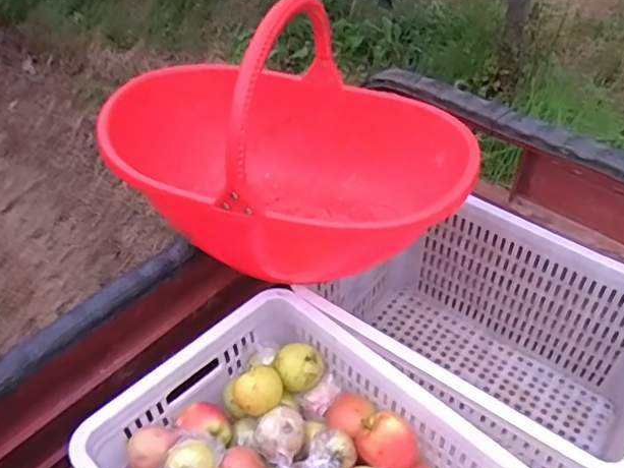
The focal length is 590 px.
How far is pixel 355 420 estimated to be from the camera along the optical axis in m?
0.783

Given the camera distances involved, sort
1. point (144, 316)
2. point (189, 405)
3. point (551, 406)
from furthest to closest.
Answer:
1. point (551, 406)
2. point (144, 316)
3. point (189, 405)

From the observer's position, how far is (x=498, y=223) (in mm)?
988

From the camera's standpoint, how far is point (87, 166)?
225.2 centimetres

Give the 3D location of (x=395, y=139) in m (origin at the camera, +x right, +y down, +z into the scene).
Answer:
(0.131, -0.147, 0.921)

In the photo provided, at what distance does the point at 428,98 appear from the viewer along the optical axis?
97.1cm

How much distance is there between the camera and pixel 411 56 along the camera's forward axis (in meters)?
2.636

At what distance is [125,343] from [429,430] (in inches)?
19.05

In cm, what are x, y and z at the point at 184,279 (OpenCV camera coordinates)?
(-20.2, 7.3, 94.6)

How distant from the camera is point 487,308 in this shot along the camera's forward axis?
1.124 meters

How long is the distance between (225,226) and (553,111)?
165.5 cm

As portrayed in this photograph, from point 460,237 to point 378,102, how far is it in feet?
1.036

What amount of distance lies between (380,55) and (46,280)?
168.4 cm

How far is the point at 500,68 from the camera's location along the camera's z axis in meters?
2.290

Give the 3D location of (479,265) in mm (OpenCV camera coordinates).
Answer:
(316, 59, 1085)

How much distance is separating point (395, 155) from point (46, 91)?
2143 mm

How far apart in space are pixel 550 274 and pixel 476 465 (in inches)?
16.10

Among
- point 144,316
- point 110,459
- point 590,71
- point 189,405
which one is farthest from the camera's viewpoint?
point 590,71

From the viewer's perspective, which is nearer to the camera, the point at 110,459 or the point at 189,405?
the point at 110,459

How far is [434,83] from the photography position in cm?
98.2

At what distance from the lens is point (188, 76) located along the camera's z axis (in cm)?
87.4

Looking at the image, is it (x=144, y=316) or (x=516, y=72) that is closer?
(x=144, y=316)

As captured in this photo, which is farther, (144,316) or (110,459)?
(144,316)
